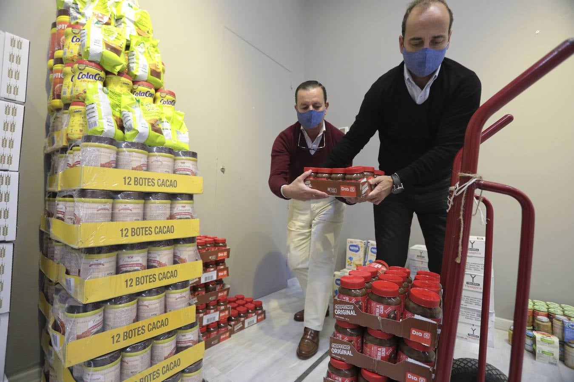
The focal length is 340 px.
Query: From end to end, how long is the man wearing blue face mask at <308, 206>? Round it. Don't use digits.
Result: one hundred forty-four centimetres
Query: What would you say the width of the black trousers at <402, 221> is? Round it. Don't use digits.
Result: forty-four centimetres
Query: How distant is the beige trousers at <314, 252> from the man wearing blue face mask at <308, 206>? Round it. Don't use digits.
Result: twenty-seven centimetres
